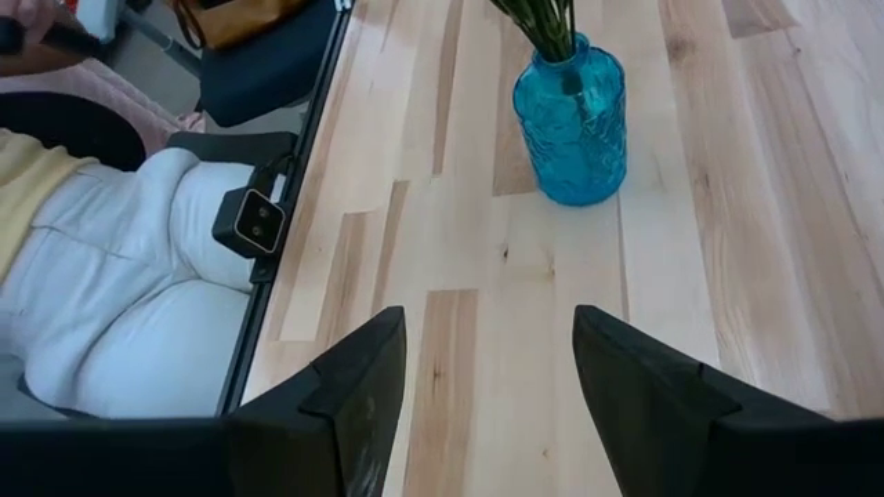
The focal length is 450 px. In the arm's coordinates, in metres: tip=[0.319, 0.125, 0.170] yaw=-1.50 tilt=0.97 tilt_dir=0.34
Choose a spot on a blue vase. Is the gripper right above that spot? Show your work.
Blue vase: pixel (573, 102)
Spot straight below the gripper: (581, 440)
Offset right in the image: about 0.032 m
Offset up in the image: about 0.153 m
Image right, in the arm's axes = (cos(yaw), sin(yaw)) = (cos(-1.50), sin(-1.50)) = (0.071, -0.997)
Image up, in the arm's axes = (-sin(yaw), cos(yaw)) = (0.997, 0.071)
Move = offset right * image right + offset up * image up = 0.032 * (0.071, -0.997) + 0.153 * (0.997, 0.071) = (0.155, -0.021) m
Target = tip + move = (0.319, 0.125) + (0.155, -0.021) = (0.474, 0.104) m
Length of the move = sqrt(0.155^2 + (-0.021)^2) = 0.156 m
Lined up (within 0.02 m)? 0.156 >= 0.02, so no
